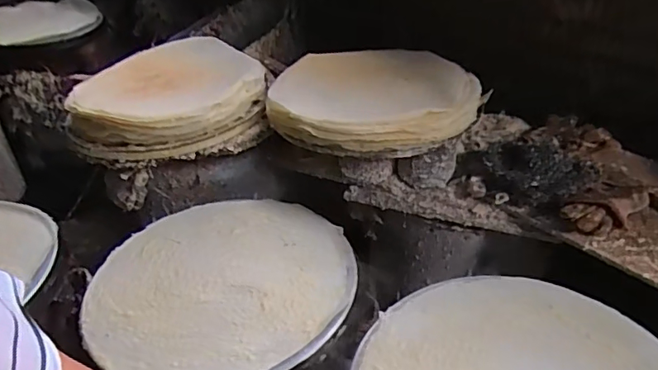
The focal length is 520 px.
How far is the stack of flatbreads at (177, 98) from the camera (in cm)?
101.9
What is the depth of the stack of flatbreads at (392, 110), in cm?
93.6
